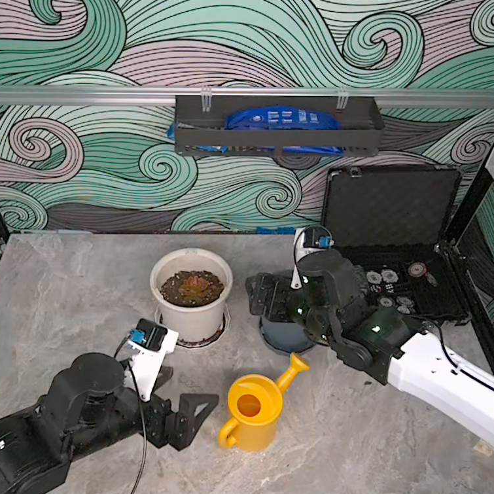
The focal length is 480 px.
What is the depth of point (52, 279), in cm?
114.0
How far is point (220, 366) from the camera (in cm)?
98.6
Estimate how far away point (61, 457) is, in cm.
48.9
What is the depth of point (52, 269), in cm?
115.8
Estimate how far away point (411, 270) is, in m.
1.14
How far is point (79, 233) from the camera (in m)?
1.25
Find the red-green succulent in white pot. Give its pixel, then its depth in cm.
(186, 288), 97.9 cm
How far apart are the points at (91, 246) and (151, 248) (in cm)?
15.1
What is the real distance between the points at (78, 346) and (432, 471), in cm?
73.0
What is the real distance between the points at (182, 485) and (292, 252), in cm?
46.4
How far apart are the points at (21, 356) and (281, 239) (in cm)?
68.0
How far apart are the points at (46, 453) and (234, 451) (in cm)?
46.4
